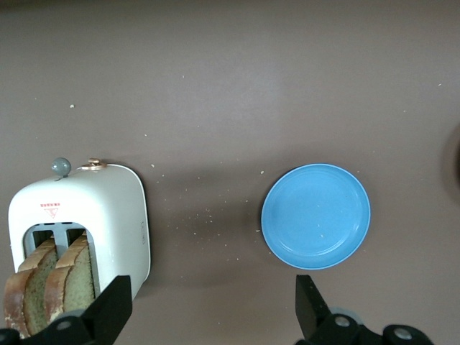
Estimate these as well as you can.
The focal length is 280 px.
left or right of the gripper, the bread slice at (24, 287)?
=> Left
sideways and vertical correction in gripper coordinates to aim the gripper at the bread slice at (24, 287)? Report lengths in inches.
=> Left by 8.3 in, down by 2.7 in
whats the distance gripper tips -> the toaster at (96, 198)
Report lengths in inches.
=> 9.6 in
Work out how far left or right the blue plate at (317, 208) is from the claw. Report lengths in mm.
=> Right by 167 mm
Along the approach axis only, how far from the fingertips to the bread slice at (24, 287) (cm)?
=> 12.5 cm
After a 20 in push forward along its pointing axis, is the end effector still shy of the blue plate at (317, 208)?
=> No
